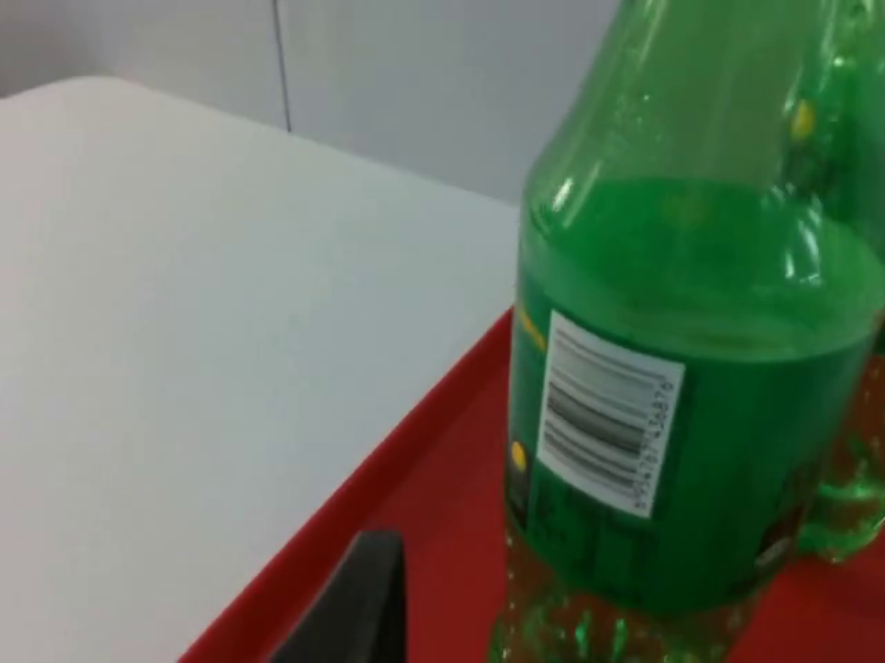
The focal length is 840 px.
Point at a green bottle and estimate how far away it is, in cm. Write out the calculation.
Pixel: (679, 457)
Endpoints: (513, 318), (872, 345)
Span in the image = √((872 − 513)² + (345 − 318)²) = 360 px
Actual span ≈ 5.8 cm
Depth = focal length × actual span / span in the image = 840 × 5.8 / 360 = 13.5 cm
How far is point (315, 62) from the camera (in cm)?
53.1
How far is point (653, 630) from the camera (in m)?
0.167
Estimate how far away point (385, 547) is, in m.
0.107
